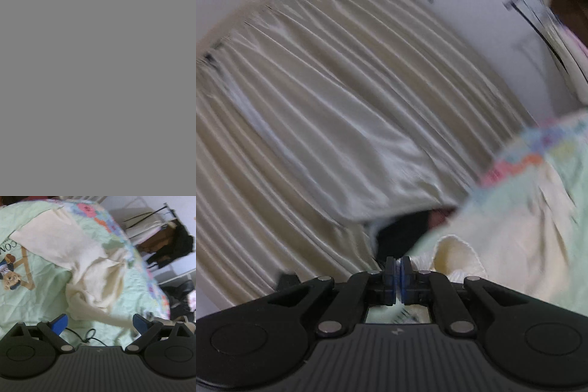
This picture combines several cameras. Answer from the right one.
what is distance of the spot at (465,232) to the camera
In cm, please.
66.3 cm

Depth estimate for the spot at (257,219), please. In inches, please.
37.1 in

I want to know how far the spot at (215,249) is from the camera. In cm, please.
91.0 cm

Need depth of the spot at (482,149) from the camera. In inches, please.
50.4 in

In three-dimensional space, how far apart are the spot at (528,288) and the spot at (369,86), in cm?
111.9 cm

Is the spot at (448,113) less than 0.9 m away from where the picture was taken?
no

